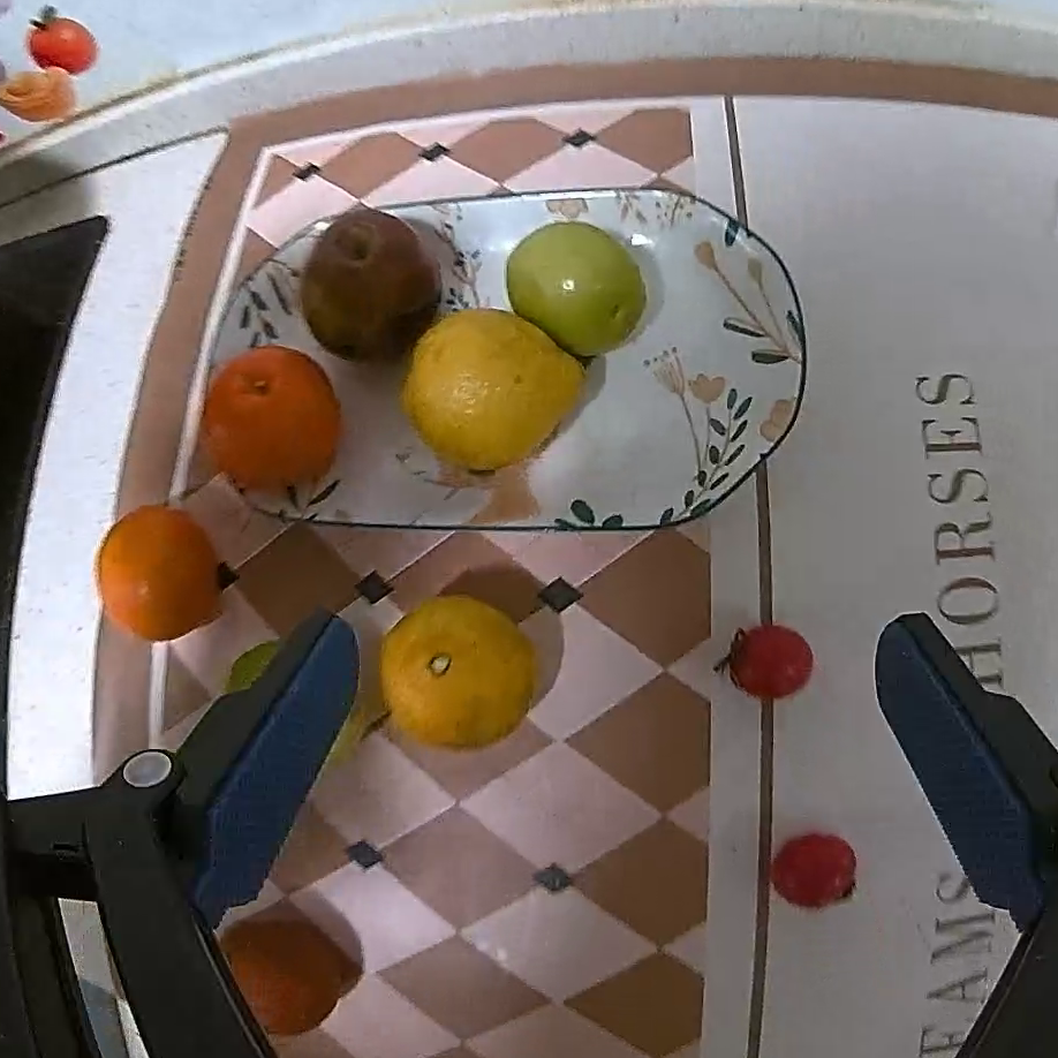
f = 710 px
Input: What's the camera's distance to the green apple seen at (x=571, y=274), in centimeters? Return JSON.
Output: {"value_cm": 27.7}
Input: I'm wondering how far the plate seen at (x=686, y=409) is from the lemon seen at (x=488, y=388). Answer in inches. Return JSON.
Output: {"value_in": 3.5}
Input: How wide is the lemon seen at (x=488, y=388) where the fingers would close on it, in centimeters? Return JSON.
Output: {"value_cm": 6.1}
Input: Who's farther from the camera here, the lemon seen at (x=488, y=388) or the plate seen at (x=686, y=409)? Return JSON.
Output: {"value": "plate"}
